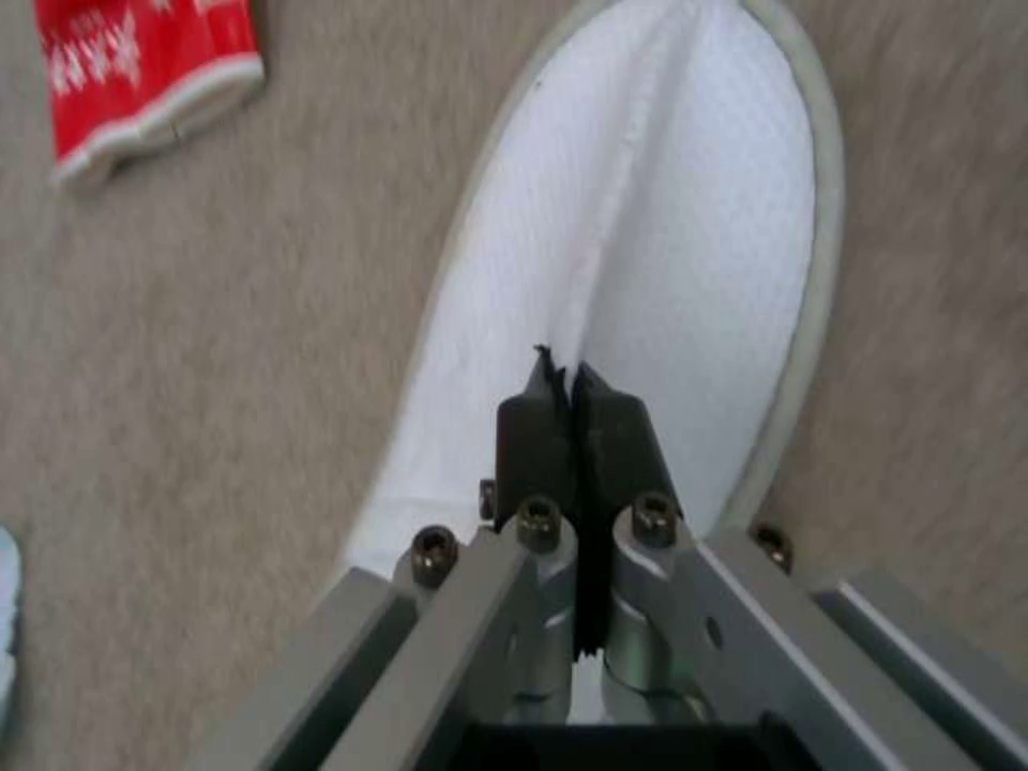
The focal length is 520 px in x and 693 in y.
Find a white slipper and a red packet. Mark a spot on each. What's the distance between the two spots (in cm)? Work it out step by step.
White slipper: at (648, 228), depth ≈ 14.9 cm
Red packet: at (140, 71), depth ≈ 27.9 cm
Gap across the image ≈ 25.7 cm
Depth gap = 27.9 - 14.9 = 13.0 cm
Total distance = √(gap across the image² + depth gap²) = √(25.7² + 13.0²) = 28.8 cm
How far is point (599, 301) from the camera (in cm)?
14.5
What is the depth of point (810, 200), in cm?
14.2
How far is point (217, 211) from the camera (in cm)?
25.6
